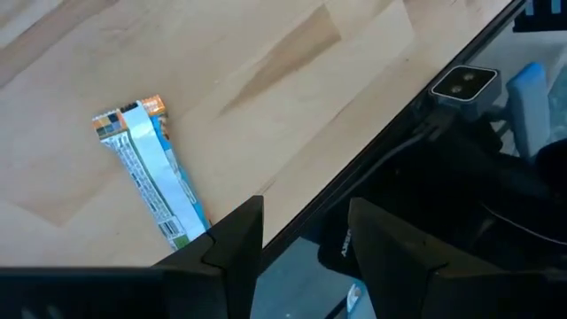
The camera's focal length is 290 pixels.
1. How far the fingers are from the dark frame rail at pixel [400, 133]?
A) 8.9 inches B) 12.9 inches C) 18.8 inches D) 27.4 inches
A
